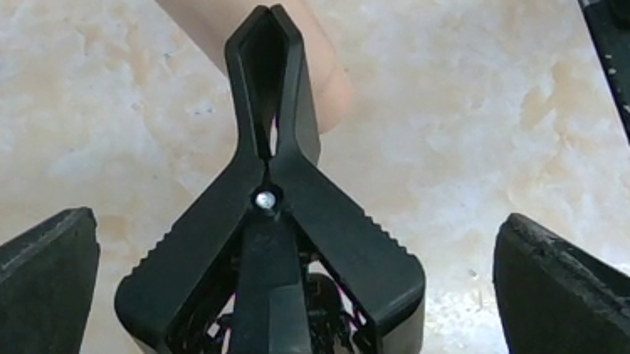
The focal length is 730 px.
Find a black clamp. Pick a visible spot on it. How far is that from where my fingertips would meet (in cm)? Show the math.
Where the fingertips would meet: pixel (287, 233), depth ~ 14.9 cm
Black clamp: pixel (273, 223), depth ~ 12.7 cm
Forward = object depth - fingertip depth = 12.7 - 14.9 = -2.2 cm
Right of the fingertips ~ -0.2 cm
Down from the fingertips ~ -0.5 cm
Distance = sqrt(forward**2 + right**2 + down**2) = sqrt((-2.2)**2 + (-0.2)**2 + (-0.5)**2) = 2.3 cm
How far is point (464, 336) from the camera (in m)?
0.34
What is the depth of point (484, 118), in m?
0.40
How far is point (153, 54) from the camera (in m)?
0.45
